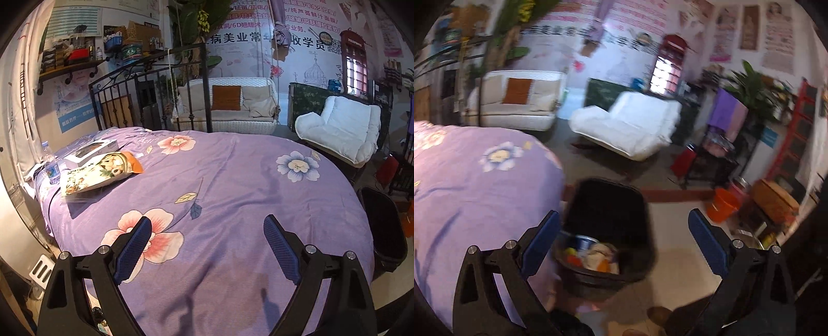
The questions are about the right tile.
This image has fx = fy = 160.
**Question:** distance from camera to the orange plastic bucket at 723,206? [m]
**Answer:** Approximately 1.271 m.

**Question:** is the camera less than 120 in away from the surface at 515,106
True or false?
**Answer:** True.

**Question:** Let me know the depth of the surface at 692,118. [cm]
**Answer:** About 259.2 cm.

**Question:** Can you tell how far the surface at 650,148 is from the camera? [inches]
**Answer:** Depth: 46.4 in.

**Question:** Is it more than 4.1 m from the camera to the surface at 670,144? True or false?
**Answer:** False.

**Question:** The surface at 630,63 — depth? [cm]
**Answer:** Around 231.4 cm.

